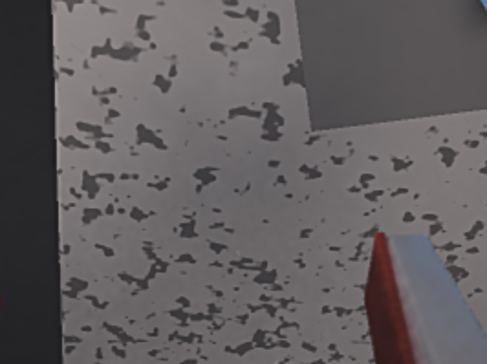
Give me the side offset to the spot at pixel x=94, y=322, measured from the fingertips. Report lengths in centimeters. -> 8.2 cm left or so.
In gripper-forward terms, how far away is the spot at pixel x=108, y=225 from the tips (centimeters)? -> Looks like 15.7 cm.
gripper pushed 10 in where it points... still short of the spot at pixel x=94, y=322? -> No
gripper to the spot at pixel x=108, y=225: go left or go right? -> Should be left.
